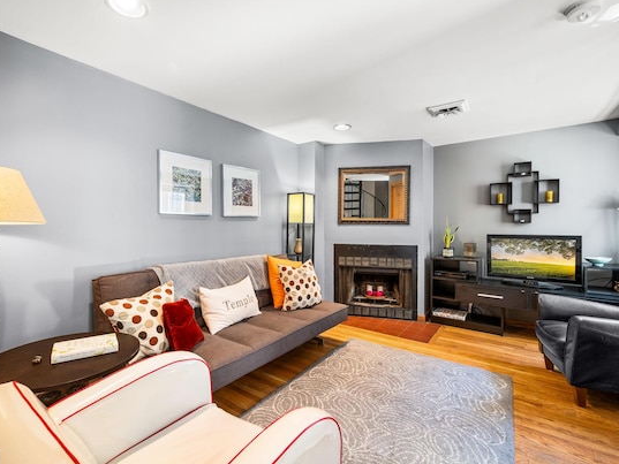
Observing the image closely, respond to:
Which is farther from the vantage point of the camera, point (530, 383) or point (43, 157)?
point (530, 383)

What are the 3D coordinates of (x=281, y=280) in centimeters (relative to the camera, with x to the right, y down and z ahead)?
(-28, 48, 306)

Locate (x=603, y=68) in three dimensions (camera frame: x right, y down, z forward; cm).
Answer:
(210, -118, 239)

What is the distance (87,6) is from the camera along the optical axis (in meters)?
1.53

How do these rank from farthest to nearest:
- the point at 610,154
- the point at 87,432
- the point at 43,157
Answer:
1. the point at 610,154
2. the point at 43,157
3. the point at 87,432

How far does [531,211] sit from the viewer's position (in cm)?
395

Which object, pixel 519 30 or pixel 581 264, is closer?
pixel 519 30

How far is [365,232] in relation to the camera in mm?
4296

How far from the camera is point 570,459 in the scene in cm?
175

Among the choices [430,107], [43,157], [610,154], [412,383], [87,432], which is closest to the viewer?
[87,432]

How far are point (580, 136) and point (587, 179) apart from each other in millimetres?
489

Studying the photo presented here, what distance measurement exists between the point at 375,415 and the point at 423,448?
1.14 feet

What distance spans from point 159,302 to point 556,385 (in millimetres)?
3023

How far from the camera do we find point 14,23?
164cm

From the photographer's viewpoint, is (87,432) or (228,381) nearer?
(87,432)

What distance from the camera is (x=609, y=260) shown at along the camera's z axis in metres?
3.40

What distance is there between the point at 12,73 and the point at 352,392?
3069mm

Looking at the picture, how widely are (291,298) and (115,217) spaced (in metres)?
1.66

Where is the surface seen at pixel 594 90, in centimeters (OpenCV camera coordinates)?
(236, -118, 277)

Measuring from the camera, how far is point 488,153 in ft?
13.7

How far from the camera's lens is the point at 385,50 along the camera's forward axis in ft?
6.73

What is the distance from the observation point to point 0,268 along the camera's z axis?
68.1 inches

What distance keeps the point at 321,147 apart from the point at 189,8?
2.83 meters
